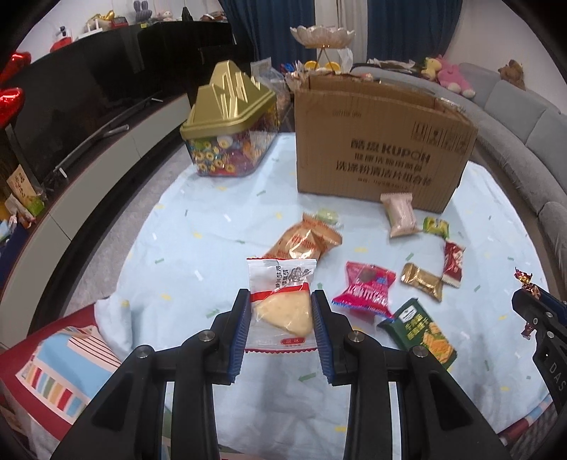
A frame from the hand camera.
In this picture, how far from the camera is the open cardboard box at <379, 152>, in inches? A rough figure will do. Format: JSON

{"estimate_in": 9}

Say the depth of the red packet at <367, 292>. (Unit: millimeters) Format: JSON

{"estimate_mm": 177}

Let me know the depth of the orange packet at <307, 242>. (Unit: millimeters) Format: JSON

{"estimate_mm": 212}

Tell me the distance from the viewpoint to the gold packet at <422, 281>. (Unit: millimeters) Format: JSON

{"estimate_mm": 199}

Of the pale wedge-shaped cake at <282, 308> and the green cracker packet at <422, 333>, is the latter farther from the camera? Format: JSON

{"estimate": true}

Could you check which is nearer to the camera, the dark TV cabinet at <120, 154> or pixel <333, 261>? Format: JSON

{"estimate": "pixel <333, 261>"}

